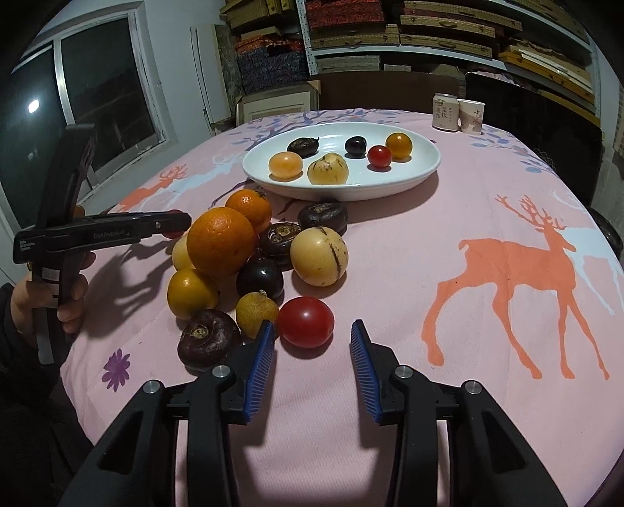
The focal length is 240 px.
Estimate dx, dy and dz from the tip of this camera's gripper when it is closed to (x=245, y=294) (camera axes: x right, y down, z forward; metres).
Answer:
(-0.046, -0.018, 0.023)

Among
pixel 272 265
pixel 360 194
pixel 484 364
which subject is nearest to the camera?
pixel 484 364

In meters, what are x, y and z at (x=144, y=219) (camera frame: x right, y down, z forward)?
(-0.142, -0.039, 0.162)

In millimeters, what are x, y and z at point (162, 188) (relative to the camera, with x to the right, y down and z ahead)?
(-286, -147, 373)

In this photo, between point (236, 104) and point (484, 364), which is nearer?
point (484, 364)

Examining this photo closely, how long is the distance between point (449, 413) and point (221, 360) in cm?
11.3

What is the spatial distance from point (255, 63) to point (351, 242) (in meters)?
1.86

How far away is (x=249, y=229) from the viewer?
15.0 centimetres

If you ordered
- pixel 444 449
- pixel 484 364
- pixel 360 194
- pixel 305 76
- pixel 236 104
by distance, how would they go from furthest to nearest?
pixel 236 104, pixel 305 76, pixel 360 194, pixel 484 364, pixel 444 449

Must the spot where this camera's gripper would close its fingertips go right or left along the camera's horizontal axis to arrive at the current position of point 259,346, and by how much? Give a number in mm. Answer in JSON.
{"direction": "left", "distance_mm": 24}

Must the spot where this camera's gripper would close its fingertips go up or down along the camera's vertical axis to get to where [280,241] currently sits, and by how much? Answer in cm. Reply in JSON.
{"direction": "up", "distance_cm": 5.5}

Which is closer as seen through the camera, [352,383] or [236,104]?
[352,383]

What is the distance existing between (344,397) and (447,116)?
58.2 centimetres

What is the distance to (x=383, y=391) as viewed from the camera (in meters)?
0.07

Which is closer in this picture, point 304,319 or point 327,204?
point 304,319

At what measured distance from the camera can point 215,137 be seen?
58.9cm

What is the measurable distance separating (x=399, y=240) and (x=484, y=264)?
2.97 inches

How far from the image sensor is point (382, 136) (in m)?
0.34

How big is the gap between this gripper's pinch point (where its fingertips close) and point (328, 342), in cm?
1.2

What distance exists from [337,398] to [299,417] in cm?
2.2

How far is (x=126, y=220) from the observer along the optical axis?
0.14 metres

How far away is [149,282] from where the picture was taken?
19.5 cm

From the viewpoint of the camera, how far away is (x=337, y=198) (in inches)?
8.37

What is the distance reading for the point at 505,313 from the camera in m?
0.12

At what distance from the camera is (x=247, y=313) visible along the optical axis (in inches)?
5.26

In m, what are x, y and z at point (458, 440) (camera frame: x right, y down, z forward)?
(0.046, 0.056, 0.051)

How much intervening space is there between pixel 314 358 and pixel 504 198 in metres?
0.28
